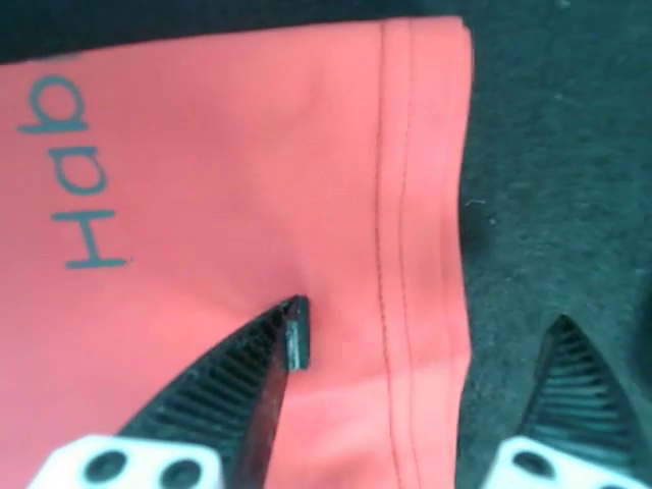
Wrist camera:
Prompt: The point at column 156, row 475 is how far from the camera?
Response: Roughly 0.072 m.

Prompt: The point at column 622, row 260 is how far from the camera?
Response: Roughly 0.138 m.

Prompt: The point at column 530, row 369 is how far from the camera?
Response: Roughly 0.149 m.

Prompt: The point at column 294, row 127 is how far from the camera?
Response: Roughly 0.124 m.

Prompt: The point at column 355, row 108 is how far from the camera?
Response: Roughly 0.122 m.

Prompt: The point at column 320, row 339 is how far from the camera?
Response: Roughly 0.139 m.

